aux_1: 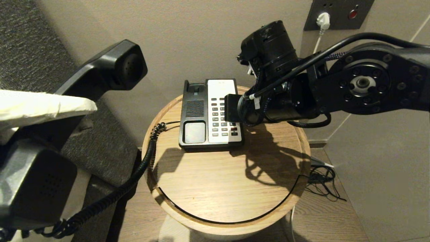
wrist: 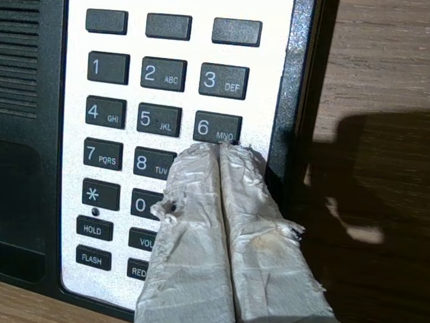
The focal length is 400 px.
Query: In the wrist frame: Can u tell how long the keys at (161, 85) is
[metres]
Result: 0.015 m.
